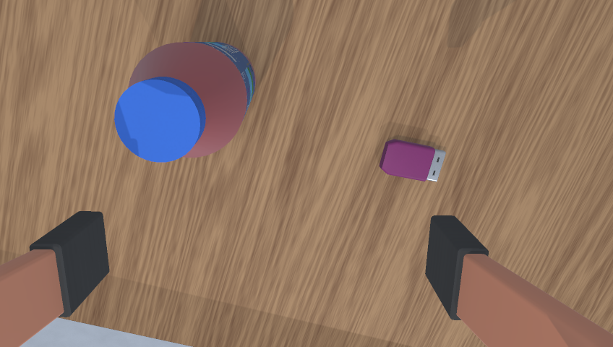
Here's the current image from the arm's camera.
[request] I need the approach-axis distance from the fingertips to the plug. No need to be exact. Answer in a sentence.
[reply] It's 7 inches.
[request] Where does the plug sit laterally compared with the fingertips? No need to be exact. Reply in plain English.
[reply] 4 inches to the right to line up with the plug.
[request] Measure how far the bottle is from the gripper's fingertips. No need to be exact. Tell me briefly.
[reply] My estimate: 2 inches.
